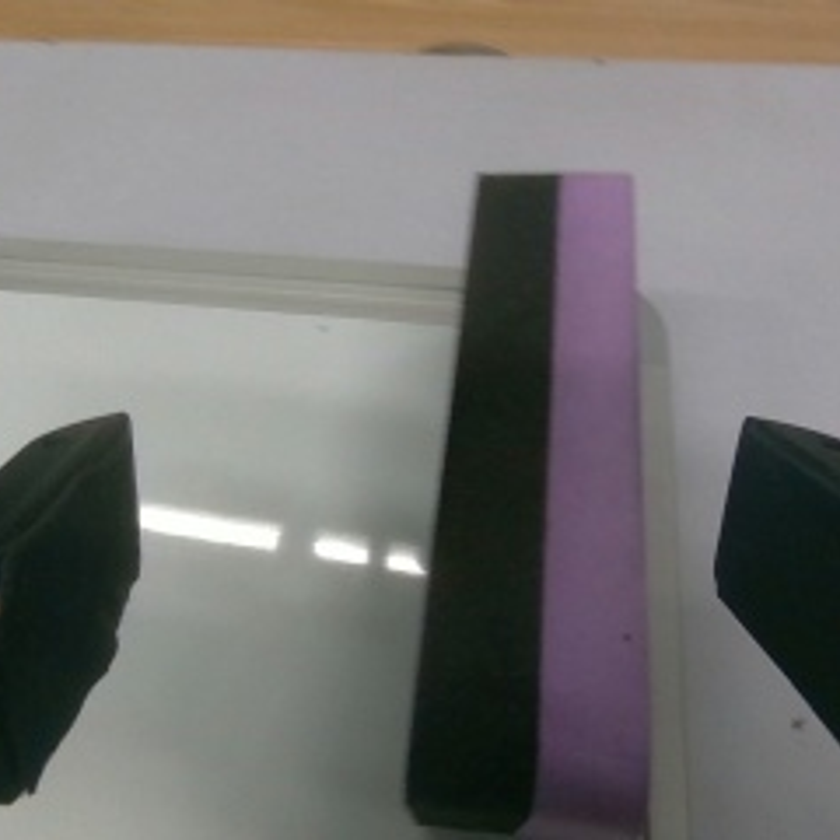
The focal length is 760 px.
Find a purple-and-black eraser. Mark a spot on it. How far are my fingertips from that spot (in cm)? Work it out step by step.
Where the fingertips would meet: pixel (412, 463), depth ≈ 11.2 cm
Purple-and-black eraser: pixel (540, 526), depth ≈ 10.3 cm
Ahead = object depth − fingertip depth = 10.3 − 11.2 = -0.9 cm
Right of the fingertips ≈ 1.7 cm
Down from the fingertips ≈ 0.8 cm
Total distance = √(ahead² + right² + down²) = √((-0.9)² + 1.7² + 0.8²) = 2.1 cm
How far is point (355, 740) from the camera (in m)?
0.139
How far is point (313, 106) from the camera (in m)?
0.253
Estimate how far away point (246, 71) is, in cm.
26.7
